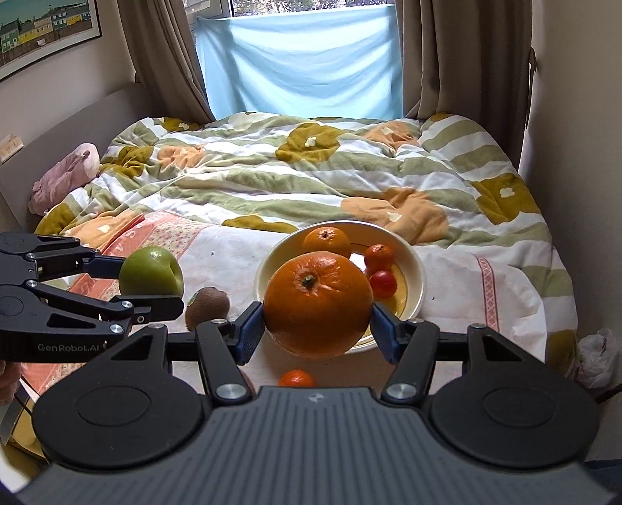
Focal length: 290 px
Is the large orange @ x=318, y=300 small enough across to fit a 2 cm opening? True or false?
False.
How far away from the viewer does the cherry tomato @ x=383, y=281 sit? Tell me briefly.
31.7 cm or so.
